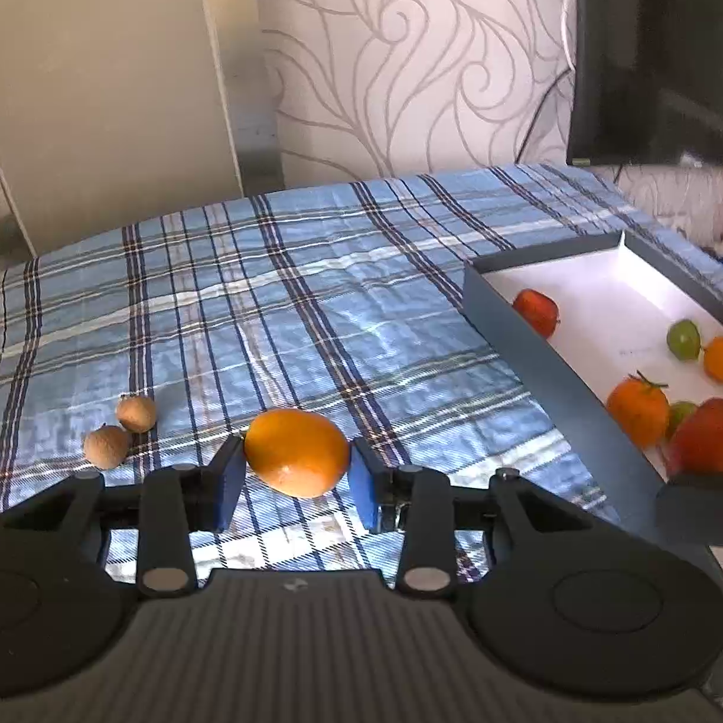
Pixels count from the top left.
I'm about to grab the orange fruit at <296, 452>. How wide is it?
I'd put it at 1.4 inches.
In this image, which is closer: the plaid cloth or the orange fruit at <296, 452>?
I'd say the orange fruit.
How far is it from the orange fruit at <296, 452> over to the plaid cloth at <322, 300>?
7.9 inches or so.
